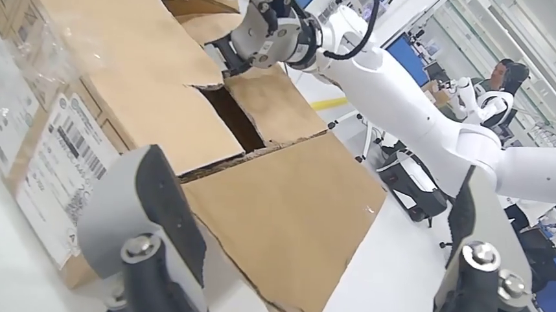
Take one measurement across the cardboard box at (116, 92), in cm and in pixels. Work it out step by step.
True span ≈ 34.4 cm
Edges: (1, 171), (235, 12)
Apparent span = √((235 - 1)² + (171 - 12)²) = 283 px
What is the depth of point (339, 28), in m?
0.397
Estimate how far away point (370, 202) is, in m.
0.367
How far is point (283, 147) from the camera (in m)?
0.331
